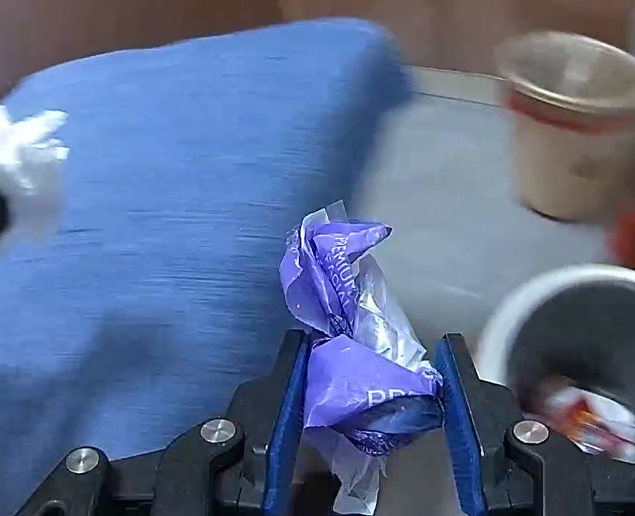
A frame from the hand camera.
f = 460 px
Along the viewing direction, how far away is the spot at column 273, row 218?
I'd say 25.0 cm.
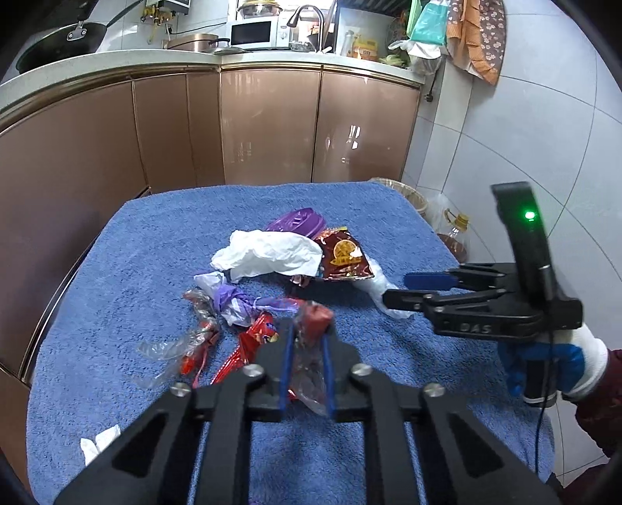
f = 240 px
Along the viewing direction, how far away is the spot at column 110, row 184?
I'd say 37.2 cm.
